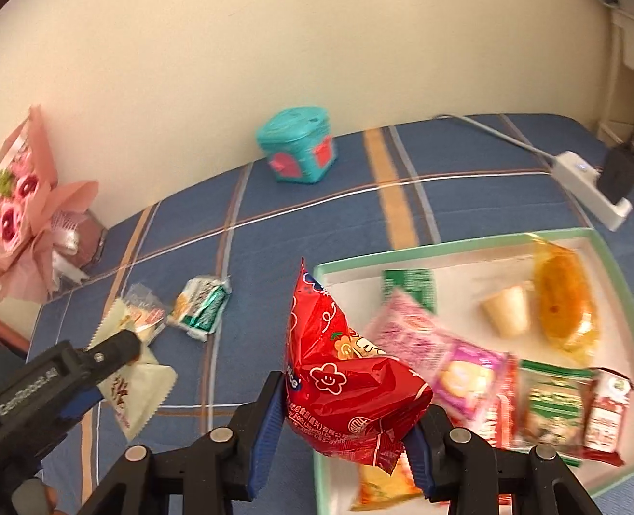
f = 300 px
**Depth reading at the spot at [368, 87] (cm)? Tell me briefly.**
The spot at [368, 87] sits 38.9 centimeters from the camera.

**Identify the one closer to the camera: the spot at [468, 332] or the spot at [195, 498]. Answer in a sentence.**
Of the spot at [195, 498] and the spot at [468, 332], the one nearer the lens is the spot at [195, 498].

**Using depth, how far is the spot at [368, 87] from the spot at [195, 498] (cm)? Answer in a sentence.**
The spot at [195, 498] lies at a distance from the spot at [368, 87] of about 47.4 centimeters.

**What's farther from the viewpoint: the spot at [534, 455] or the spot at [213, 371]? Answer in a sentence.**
Checking the spot at [534, 455] against the spot at [213, 371], the farther from the camera turns out to be the spot at [213, 371].

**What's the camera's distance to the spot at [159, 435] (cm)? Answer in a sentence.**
The estimated depth of the spot at [159, 435] from the camera is 23.7 centimeters.

